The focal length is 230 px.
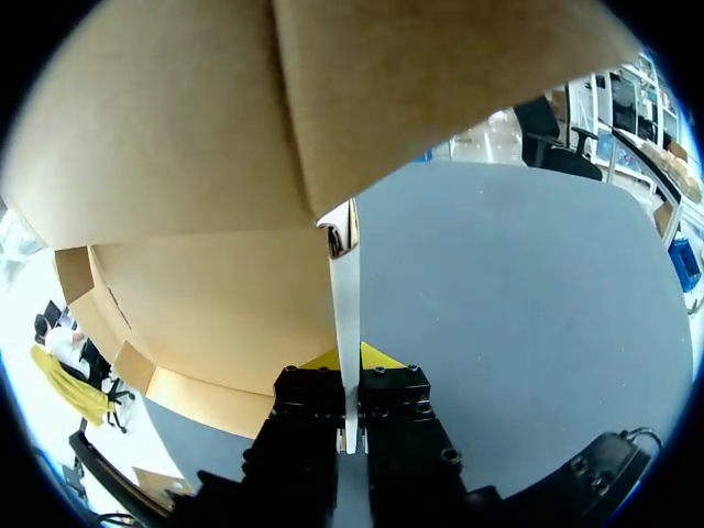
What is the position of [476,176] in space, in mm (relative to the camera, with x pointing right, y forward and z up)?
(228, 367, 164)

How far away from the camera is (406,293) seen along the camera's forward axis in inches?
9.53

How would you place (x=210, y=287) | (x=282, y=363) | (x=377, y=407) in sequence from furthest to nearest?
(x=282, y=363) > (x=210, y=287) > (x=377, y=407)

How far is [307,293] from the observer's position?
0.10 meters

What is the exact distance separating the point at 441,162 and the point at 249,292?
0.48 m

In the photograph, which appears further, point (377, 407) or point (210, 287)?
point (210, 287)

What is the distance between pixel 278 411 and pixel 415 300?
19.1cm

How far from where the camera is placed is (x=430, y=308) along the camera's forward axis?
0.716ft

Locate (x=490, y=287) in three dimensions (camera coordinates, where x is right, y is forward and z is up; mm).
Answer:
(141, 211, -24)

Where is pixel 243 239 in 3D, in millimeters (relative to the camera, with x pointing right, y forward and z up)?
(-45, 86, 10)

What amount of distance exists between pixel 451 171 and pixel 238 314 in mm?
446

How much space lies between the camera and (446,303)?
0.713 feet

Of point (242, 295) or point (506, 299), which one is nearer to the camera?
point (242, 295)

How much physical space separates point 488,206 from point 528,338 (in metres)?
0.21

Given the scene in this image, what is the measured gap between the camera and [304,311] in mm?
102

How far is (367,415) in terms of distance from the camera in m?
0.06

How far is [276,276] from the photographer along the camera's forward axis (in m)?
0.09

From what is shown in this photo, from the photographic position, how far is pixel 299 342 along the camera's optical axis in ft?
0.37

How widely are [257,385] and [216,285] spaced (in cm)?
8.0

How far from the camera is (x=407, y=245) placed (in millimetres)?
294

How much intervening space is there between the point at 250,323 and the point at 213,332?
0.03 metres

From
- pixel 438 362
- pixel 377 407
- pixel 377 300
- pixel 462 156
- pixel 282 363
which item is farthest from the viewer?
pixel 462 156

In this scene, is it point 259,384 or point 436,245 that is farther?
point 436,245
